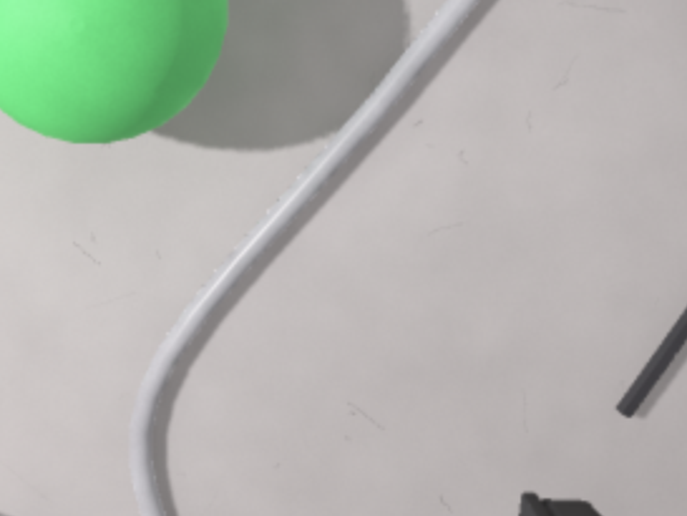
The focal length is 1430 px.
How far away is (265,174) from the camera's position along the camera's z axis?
0.390 meters

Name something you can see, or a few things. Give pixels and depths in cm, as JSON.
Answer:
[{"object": "ball", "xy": [89, 3], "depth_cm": 30.8}]

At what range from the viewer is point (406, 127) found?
1.278ft

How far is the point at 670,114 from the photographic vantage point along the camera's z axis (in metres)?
0.394

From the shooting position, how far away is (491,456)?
42.0 centimetres

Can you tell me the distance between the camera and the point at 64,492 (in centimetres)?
41.4

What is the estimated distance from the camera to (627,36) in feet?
1.270
